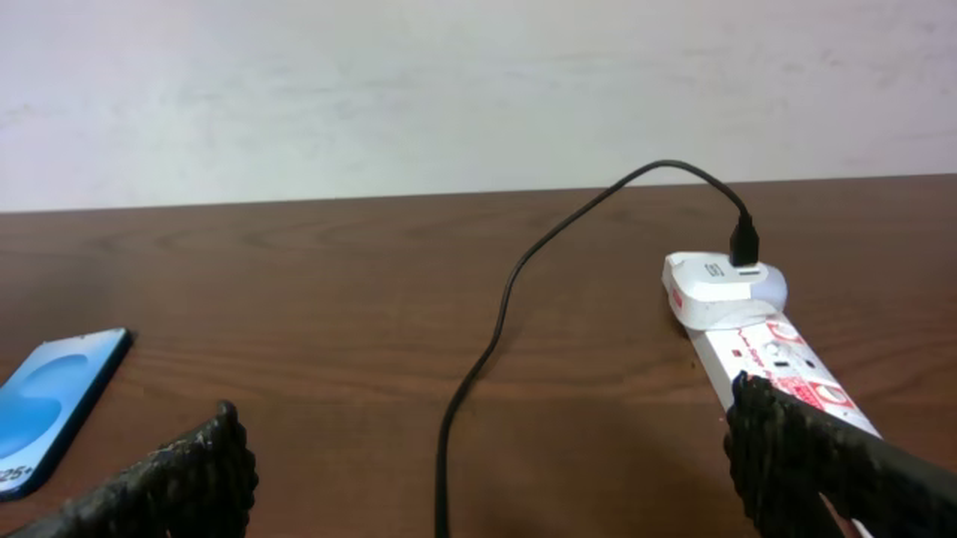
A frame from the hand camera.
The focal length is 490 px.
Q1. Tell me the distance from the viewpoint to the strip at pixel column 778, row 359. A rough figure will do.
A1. ~30 cm

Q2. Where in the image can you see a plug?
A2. column 722, row 281

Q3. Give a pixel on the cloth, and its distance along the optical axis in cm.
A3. not in frame

